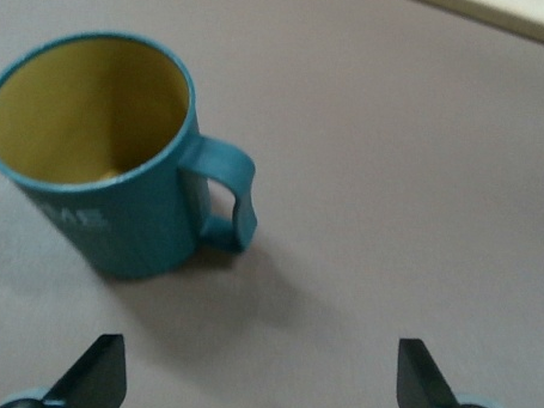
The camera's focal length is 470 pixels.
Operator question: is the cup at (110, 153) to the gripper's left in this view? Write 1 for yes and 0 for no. 1
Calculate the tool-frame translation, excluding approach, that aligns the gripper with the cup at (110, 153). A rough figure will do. Left 9 centimetres, then up 7 centimetres.
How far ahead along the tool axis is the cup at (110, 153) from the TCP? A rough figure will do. About 11 centimetres.
